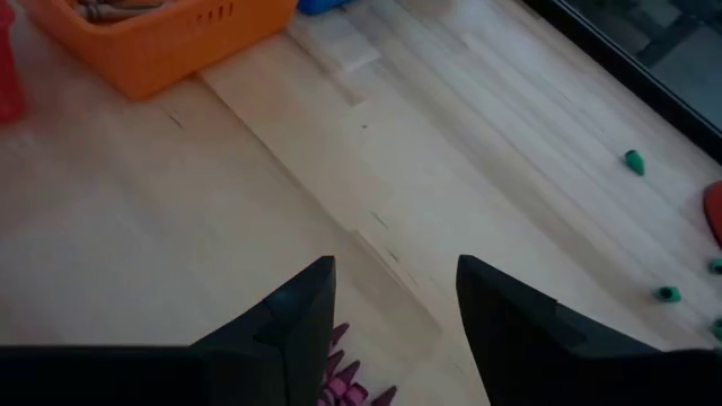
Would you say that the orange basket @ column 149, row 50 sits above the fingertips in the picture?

yes

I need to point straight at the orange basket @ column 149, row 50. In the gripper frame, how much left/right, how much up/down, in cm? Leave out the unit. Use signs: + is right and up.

[-11.3, 6.4]

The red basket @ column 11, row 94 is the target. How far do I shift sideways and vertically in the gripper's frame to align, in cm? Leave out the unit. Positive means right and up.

[-16.7, 4.5]

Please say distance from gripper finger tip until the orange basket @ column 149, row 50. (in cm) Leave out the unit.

15.9

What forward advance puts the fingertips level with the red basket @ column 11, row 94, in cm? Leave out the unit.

7.1

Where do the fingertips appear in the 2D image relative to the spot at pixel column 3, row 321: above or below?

above

